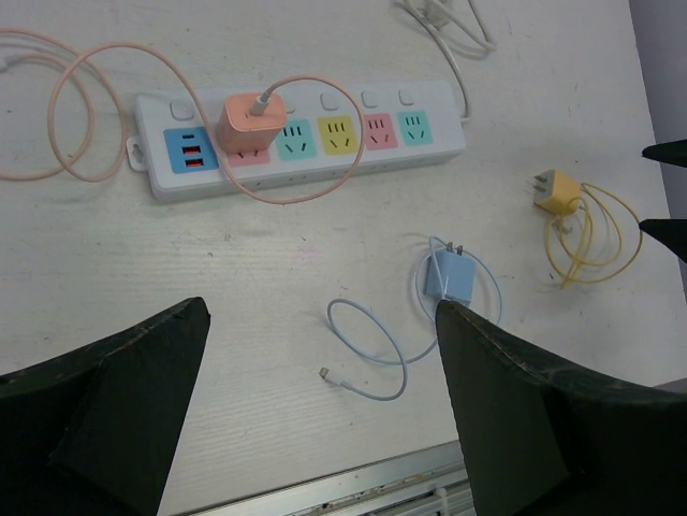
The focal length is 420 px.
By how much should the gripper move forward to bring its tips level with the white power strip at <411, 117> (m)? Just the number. 0.282
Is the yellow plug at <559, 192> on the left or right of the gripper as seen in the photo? right
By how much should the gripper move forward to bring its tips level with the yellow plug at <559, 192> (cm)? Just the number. 28.6
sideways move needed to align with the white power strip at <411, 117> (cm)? 7.6 to the right
